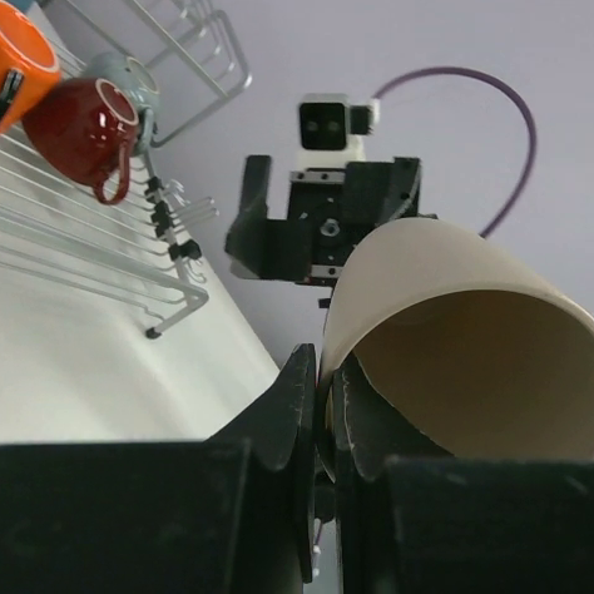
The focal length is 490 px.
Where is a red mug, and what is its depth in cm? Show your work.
Pixel: (82, 127)
Endpoints: (60, 171), (129, 101)
Span in the image = √((129 - 60)² + (171 - 101)²) = 98 px
Real span ≈ 10.8 cm
Distance = focal length · real span / span in the image = 490 · 10.8 / 98 = 54.0 cm
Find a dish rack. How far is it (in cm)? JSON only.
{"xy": [9, 192], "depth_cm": 48.8}
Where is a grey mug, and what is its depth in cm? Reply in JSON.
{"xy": [112, 67], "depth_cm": 57.6}
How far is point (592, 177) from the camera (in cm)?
72.6
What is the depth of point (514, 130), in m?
0.718
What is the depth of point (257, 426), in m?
0.085
